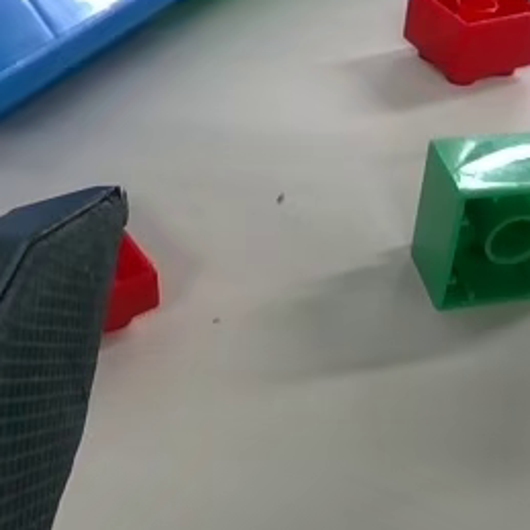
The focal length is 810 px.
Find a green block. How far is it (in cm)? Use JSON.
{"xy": [510, 201], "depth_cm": 15.8}
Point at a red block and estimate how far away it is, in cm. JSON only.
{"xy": [469, 23], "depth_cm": 25.1}
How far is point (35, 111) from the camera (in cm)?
22.2
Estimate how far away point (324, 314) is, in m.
0.170
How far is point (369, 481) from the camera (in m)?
0.138
